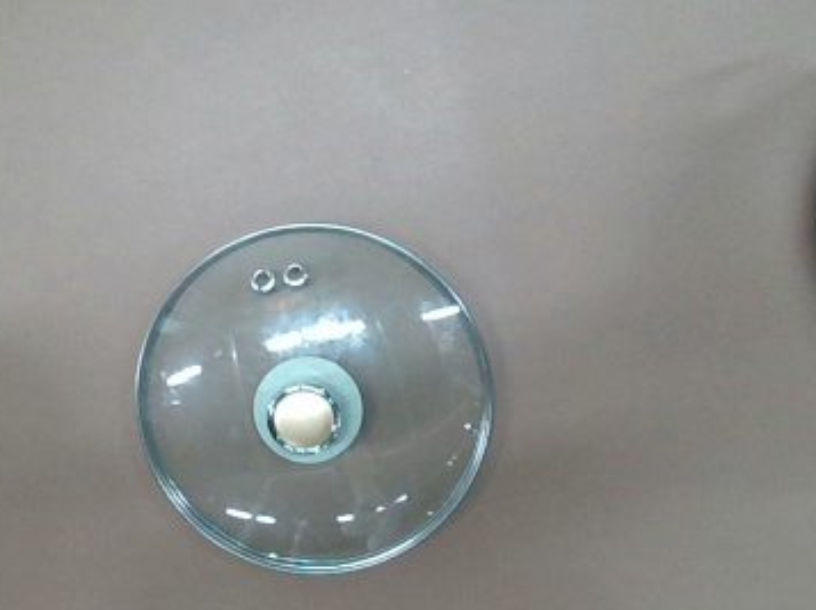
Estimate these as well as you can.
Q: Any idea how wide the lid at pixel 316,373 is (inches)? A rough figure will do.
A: roughly 9 inches
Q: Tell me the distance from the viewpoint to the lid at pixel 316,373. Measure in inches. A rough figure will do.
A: roughly 22 inches
